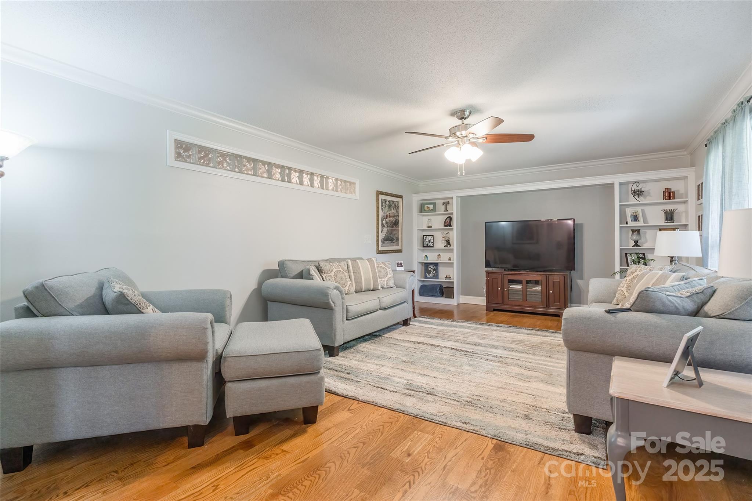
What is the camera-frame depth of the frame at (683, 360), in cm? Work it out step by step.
Edge pixels: (700, 326), (700, 387)
Real span across the line of sight: about 23.7 cm
Span in the image = 387 - 326 = 61 px
Focal length: about 330 px
Depth = focal length * real span / span in the image = 330 * 23.7 / 61 = 128.2 cm
